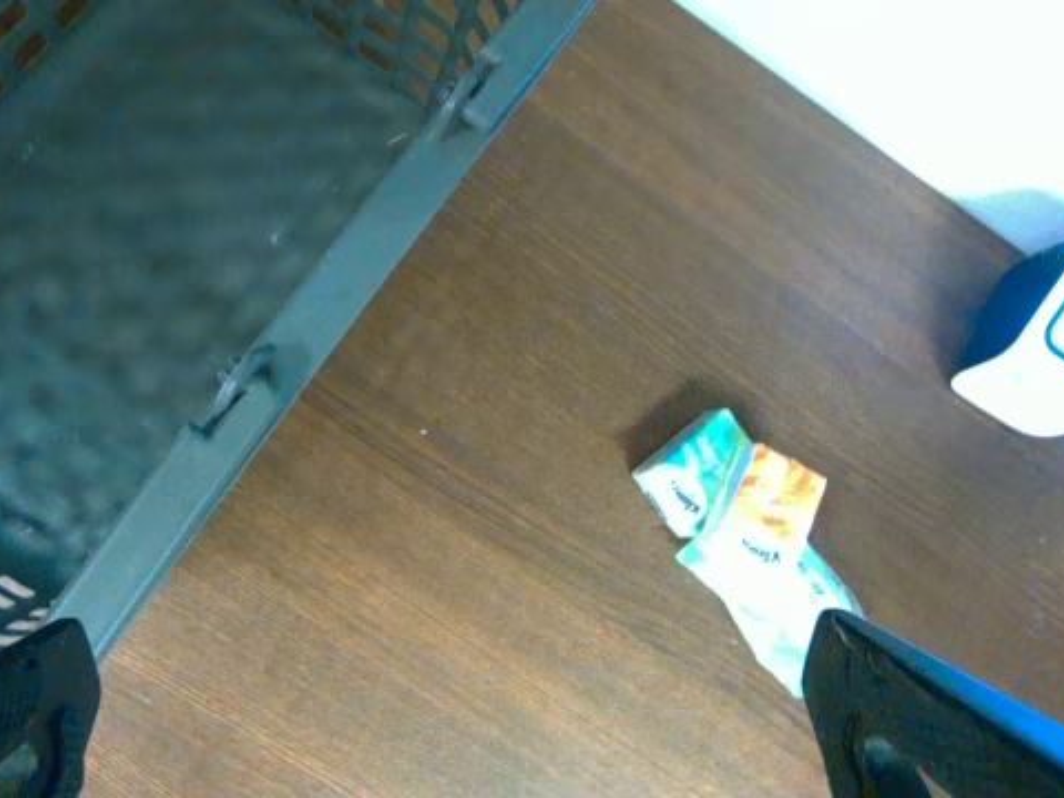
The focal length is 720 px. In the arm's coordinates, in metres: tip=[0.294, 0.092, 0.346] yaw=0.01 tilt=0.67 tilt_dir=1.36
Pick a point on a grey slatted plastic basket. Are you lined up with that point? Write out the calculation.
Grey slatted plastic basket: at (91, 196)
Going straight down, the gripper lands at: (354, 564)
Error right in the picture ≈ -0.164 m
Error up in the picture ≈ 0.213 m
Picture right, in the arm's axes = (cos(yaw), sin(yaw)) = (cos(0.01), sin(0.01)) = (1.000, 0.010)
Picture up, in the arm's axes = (-sin(yaw), cos(yaw)) = (-0.010, 1.000)
Move = error right × picture right + error up × picture up = -0.164 × (1.000, 0.010) + 0.213 × (-0.010, 1.000) = (-0.166, 0.211) m
New position = tip + move = (0.294, 0.092) + (-0.166, 0.211) = (0.128, 0.303) m
Distance to move = √((-0.166)² + 0.211²) = 0.268 m
Lined up (within 0.02 m)? 0.268 ≥ 0.02, so no
